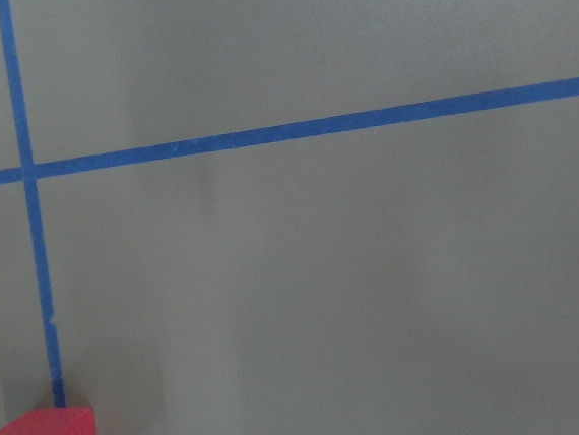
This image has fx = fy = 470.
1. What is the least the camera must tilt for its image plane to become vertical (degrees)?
76
